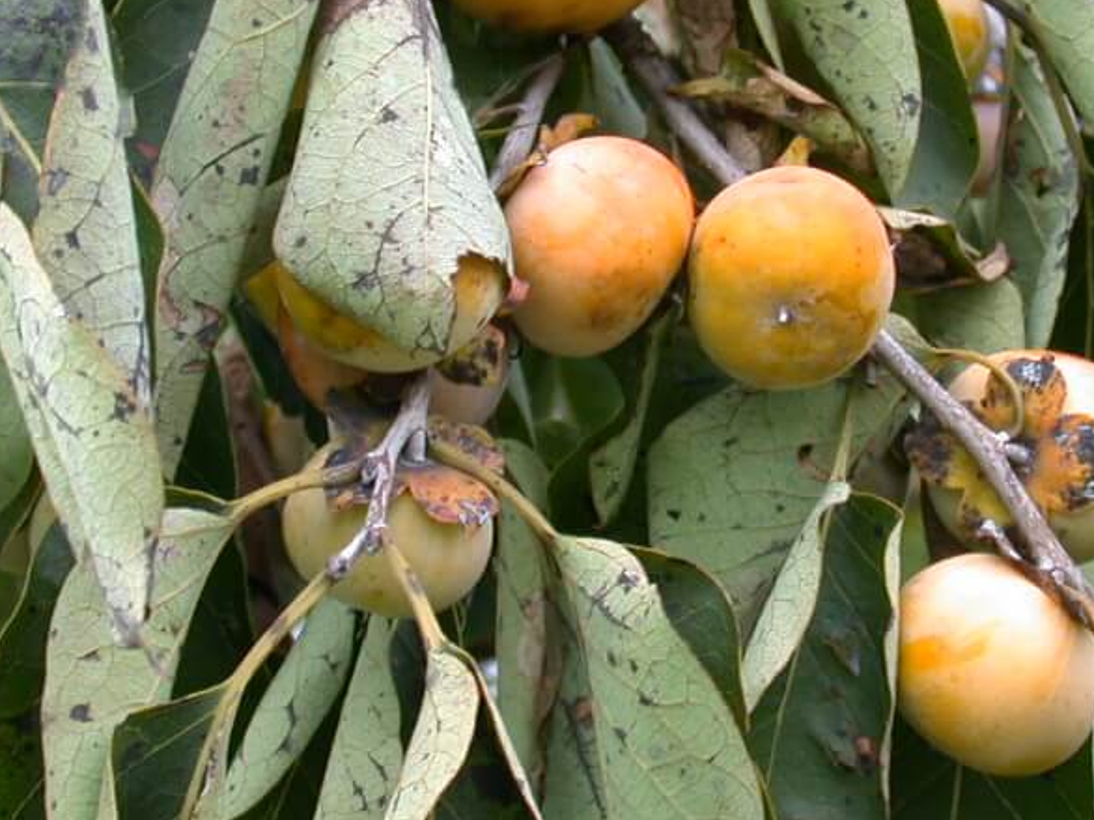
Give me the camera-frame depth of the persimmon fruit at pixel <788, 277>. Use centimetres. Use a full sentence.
Looking through the camera, the persimmon fruit at pixel <788, 277> is about 64.0cm away.

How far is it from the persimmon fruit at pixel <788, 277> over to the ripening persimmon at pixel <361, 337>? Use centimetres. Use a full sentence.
Taking depth into account, the persimmon fruit at pixel <788, 277> and the ripening persimmon at pixel <361, 337> are 7.3cm apart.

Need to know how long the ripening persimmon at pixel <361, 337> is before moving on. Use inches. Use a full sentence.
The length of the ripening persimmon at pixel <361, 337> is about 1.5in.

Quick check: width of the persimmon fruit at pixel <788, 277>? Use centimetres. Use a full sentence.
To fit around the persimmon fruit at pixel <788, 277>, the fingers should spread 3.5cm.

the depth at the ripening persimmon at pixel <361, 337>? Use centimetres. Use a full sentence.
The depth of the ripening persimmon at pixel <361, 337> is 62.8cm.

